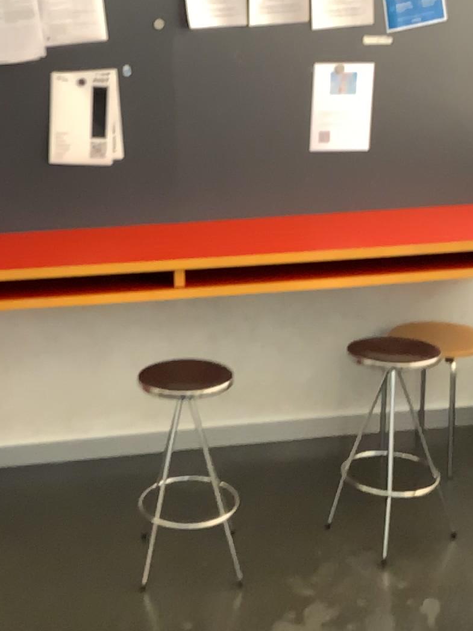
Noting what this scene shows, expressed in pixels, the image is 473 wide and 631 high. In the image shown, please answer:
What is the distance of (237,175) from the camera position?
3.37 metres

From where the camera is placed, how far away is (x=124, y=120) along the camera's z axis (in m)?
3.24

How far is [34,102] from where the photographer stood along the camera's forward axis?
3.16 m

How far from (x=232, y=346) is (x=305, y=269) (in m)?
0.70

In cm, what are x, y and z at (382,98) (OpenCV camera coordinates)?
(51, -76, 340)

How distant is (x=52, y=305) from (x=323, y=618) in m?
1.19

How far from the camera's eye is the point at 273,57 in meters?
3.28

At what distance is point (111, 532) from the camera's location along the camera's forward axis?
3.13 meters

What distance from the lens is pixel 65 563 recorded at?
2942 mm

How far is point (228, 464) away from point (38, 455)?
2.31 ft

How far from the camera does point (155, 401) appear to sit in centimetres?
367

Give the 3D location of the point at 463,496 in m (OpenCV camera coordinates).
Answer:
(0.76, 0.61, 3.35)

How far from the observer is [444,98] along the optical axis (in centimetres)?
344

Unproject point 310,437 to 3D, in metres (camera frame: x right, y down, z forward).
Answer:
(0.28, 0.47, 3.77)

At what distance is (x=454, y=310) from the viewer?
3824 mm

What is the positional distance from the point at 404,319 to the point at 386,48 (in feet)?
3.43
